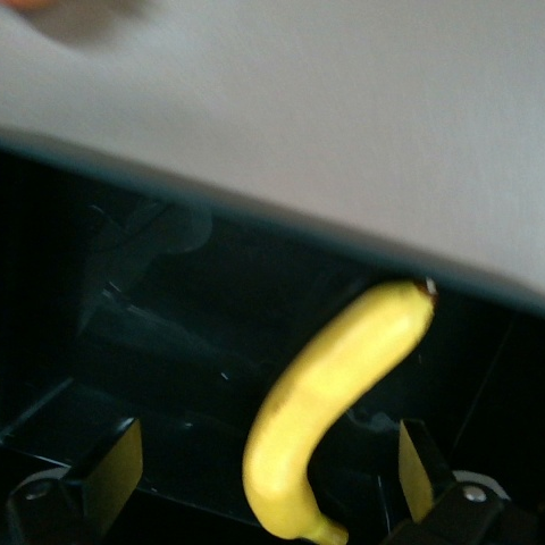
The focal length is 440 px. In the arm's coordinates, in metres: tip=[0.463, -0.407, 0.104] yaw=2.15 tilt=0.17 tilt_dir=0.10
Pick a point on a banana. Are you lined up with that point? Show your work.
Banana: at (329, 375)
Spot straight below the gripper: (294, 336)
Offset right in the image ≈ 0.022 m
Offset up in the image ≈ -0.005 m
Image right, in the arm's axes = (cos(yaw), sin(yaw)) = (cos(2.15), sin(2.15)) = (-0.547, 0.837)
Image up, in the arm's axes = (-sin(yaw), cos(yaw)) = (-0.837, -0.547)
Move = offset right * image right + offset up * image up = 0.022 * (-0.547, 0.837) + (-0.005) * (-0.837, -0.547) = (-0.008, 0.021) m
New position = tip + move = (0.463, -0.407) + (-0.008, 0.021) = (0.455, -0.386) m
Distance to move = sqrt((-0.008)^2 + 0.021^2) = 0.022 m
Lined up (within 0.02 m)? 0.022 >= 0.02, so no
